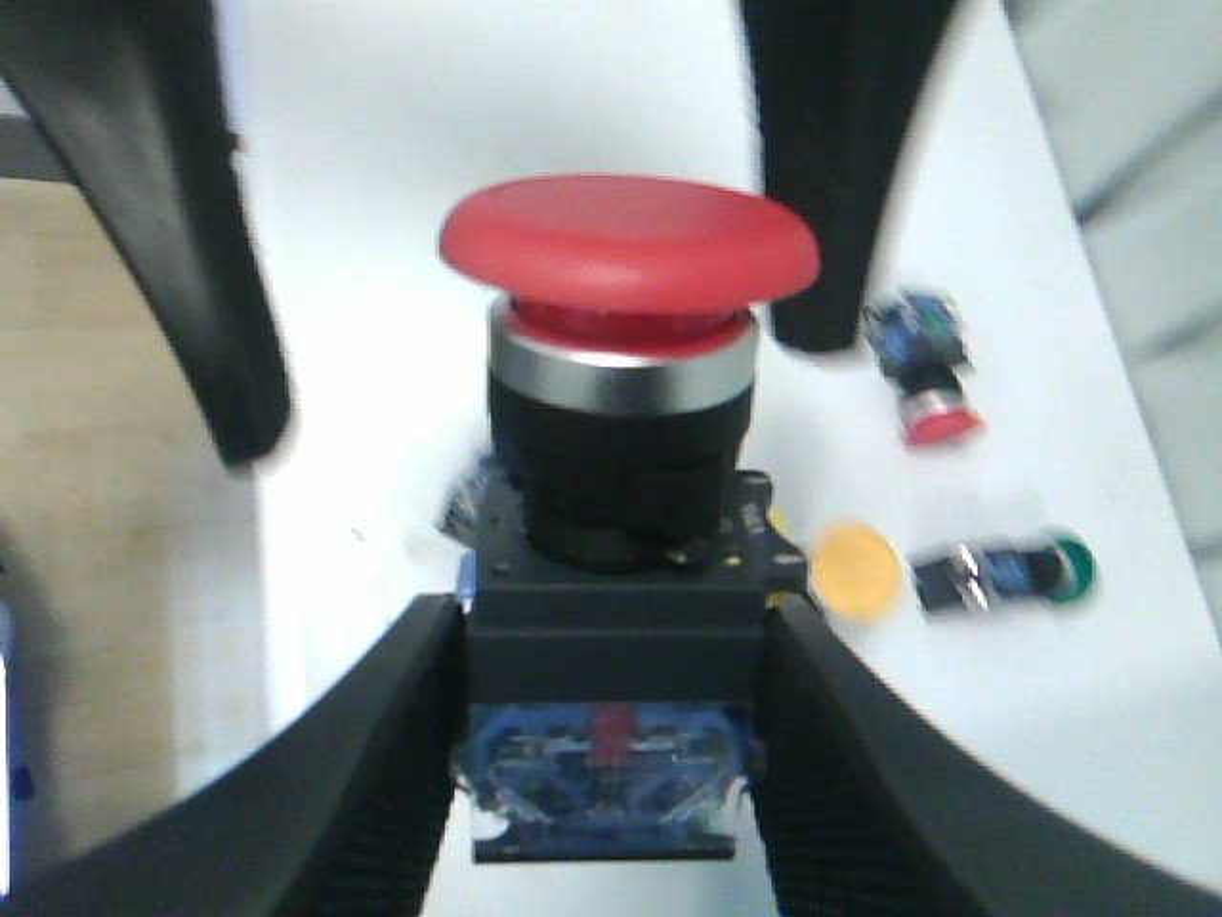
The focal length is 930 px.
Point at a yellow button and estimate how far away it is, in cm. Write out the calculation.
Position in the image: (854, 564)
Edge pixels: (855, 522), (855, 619)
Size in the image = 619 - 522 = 97 px
True size ≈ 4.1 cm
Distance = focal length × true size / size in the image = 930 × 4.1 / 97 = 39.3 cm
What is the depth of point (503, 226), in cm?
8.7
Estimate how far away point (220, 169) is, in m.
0.10
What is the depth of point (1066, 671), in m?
0.47
